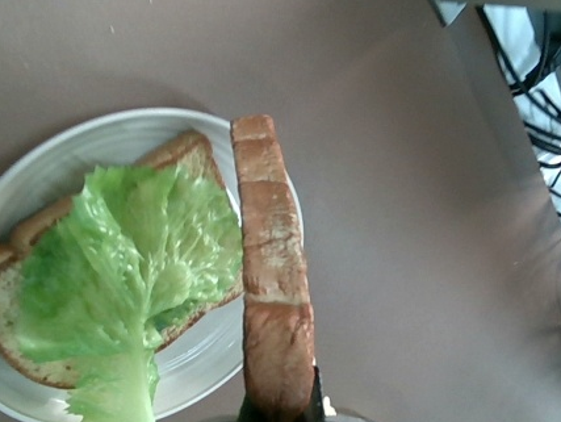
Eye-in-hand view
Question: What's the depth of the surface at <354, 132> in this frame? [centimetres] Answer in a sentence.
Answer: The estimated depth of the surface at <354, 132> from the camera is 37.2 centimetres.

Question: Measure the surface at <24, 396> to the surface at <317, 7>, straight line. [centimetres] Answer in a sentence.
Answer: In the real scene, the surface at <24, 396> and the surface at <317, 7> are separated by 28.2 centimetres, point to point.

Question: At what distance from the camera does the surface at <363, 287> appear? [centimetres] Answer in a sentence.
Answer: Along the camera's viewing axis, the surface at <363, 287> is 44.3 centimetres out.

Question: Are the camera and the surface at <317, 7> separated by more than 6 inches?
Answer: yes

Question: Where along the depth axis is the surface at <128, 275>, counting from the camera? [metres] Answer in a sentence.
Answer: From the lens, the surface at <128, 275> is about 0.255 metres away.

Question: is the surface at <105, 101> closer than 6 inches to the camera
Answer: no

